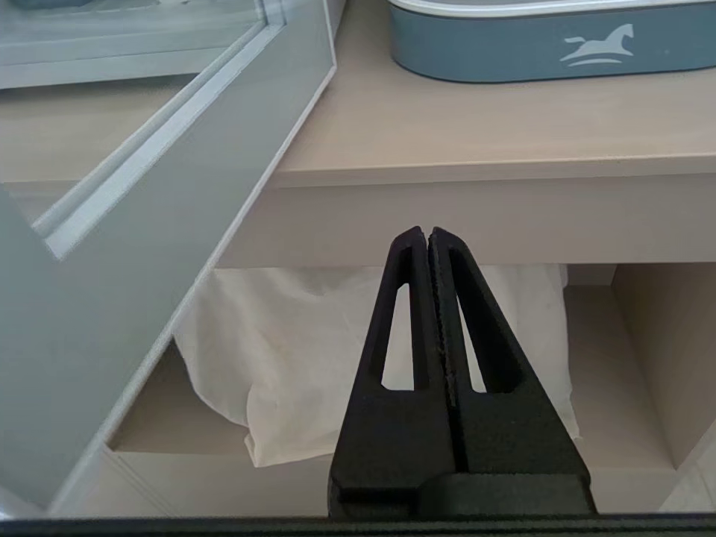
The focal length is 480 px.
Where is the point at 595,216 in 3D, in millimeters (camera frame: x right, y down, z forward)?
(174, -38, 344)

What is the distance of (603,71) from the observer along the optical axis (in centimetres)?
38.2

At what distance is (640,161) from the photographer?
0.304m

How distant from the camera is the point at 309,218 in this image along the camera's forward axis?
0.376 m

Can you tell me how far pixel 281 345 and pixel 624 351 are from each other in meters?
0.545

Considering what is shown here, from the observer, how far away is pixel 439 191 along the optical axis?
0.342m

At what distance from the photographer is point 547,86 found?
38.7cm

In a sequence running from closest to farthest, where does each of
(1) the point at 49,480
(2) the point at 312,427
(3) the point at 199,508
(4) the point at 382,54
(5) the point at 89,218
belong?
(1) the point at 49,480, (5) the point at 89,218, (4) the point at 382,54, (2) the point at 312,427, (3) the point at 199,508

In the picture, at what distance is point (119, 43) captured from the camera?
439 millimetres

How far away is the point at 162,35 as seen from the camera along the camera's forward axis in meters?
0.431

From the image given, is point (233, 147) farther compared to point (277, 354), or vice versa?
point (277, 354)

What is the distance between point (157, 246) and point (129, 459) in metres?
0.709

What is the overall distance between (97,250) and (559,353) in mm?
606

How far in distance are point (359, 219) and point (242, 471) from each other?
1.837ft

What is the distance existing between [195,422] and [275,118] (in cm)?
60.8

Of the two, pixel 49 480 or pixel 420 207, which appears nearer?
pixel 49 480

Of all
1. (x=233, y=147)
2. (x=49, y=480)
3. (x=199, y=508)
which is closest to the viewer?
(x=49, y=480)

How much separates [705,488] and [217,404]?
1.010 metres

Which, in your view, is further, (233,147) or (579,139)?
(579,139)

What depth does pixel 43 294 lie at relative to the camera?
0.152 metres

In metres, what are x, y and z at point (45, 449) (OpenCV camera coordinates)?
(-0.088, 0.051, 0.140)

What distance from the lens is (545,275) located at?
565 mm

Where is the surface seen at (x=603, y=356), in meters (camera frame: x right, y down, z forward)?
(0.396, 0.142, 0.754)
